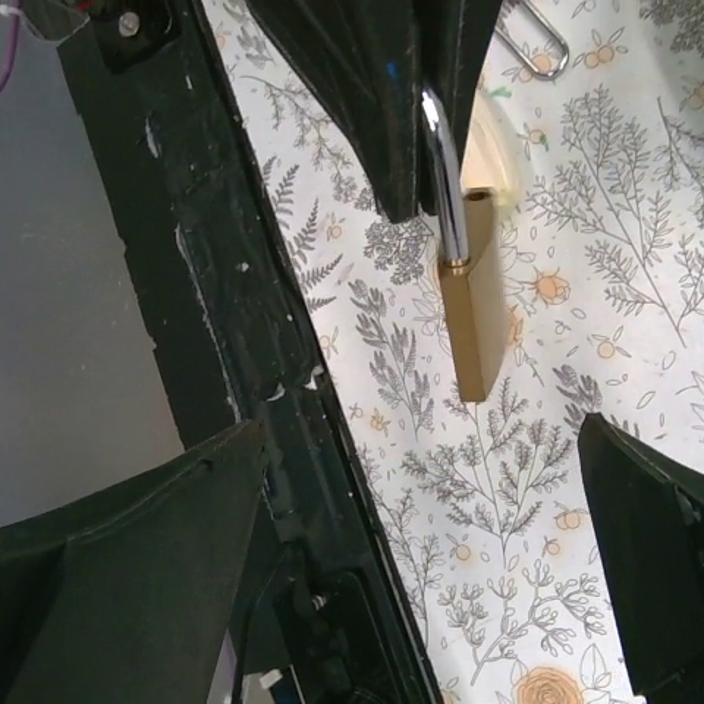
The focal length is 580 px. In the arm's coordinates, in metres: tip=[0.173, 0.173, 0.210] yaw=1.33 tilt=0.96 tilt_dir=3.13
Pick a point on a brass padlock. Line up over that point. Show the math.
Brass padlock: at (468, 255)
Spot straight below the gripper: (533, 406)
Error right in the image: about 0.006 m (as if seen from straight overhead; perspective puts the point's pixel left of the landing spot)
Error up in the image: about 0.050 m
Image right, in the arm's axes = (cos(yaw), sin(yaw)) = (cos(1.33), sin(1.33)) = (0.238, 0.971)
Image up, in the arm's axes = (-sin(yaw), cos(yaw)) = (-0.971, 0.238)
Move = error right * image right + error up * image up = 0.006 * (0.238, 0.971) + 0.050 * (-0.971, 0.238) = (-0.047, 0.018) m
Goal = tip + move = (0.173, 0.173) + (-0.047, 0.018) = (0.126, 0.191) m
Length of the move = sqrt((-0.047)^2 + 0.018^2) = 0.050 m
Already lined up (within 0.02 m)? 0.050 >= 0.02, so no
